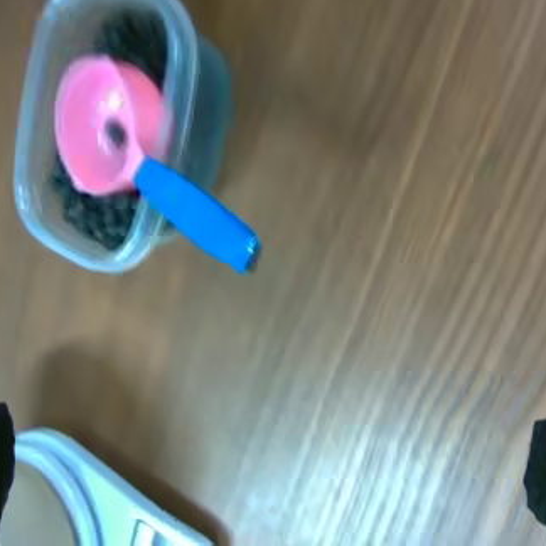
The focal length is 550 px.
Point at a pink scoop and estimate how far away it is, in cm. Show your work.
Pixel: (110, 101)
Edges: (101, 57), (118, 191)
Size in the image = sqrt((118 - 101)^2 + (191 - 57)^2) = 135 px
Actual size ≈ 7.4 cm
Distance from the camera = focal length * actual size / size in the image = 550 * 7.4 / 135 = 30.1 cm
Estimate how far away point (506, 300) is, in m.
0.274
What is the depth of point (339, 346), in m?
0.322
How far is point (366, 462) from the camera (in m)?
0.318
